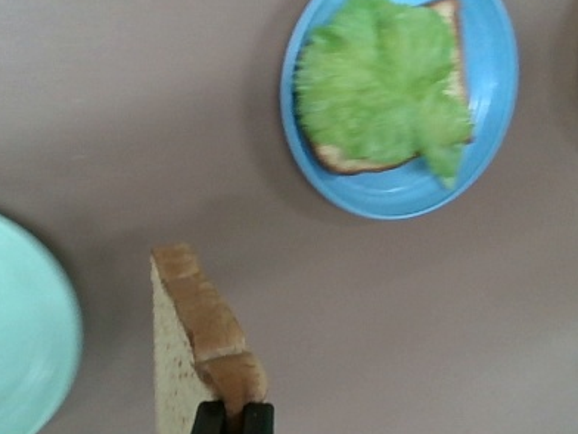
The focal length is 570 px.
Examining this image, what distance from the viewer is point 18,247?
362mm

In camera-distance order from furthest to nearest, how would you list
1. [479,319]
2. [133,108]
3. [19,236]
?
[479,319]
[133,108]
[19,236]

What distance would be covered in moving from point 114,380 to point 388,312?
238mm

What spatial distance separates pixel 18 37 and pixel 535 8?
0.404 m

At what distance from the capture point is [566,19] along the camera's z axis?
49.9cm

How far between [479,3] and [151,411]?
16.01 inches

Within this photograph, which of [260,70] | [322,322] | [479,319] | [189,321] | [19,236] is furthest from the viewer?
[479,319]

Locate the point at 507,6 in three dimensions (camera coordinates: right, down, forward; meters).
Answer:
(0.179, -0.173, 0.473)

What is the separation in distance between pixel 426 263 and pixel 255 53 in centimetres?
23.9

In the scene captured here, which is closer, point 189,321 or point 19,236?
point 189,321

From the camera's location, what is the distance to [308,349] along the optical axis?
0.486m

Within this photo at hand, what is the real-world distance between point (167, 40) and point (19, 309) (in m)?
0.206

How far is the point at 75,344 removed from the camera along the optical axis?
1.267 feet

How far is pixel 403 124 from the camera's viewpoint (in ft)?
1.384

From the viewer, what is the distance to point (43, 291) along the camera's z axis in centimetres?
37.7

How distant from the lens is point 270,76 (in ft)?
1.349

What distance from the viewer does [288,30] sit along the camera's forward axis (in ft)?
1.336

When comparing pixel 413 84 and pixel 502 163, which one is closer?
pixel 413 84

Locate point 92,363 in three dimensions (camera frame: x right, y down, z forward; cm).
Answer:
(-14.6, 10.8, 41.6)

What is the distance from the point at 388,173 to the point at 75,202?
0.776ft

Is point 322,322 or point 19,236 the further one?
point 322,322

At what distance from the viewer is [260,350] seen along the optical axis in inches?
18.44

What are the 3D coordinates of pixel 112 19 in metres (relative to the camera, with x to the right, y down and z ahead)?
(-0.113, -0.126, 0.361)
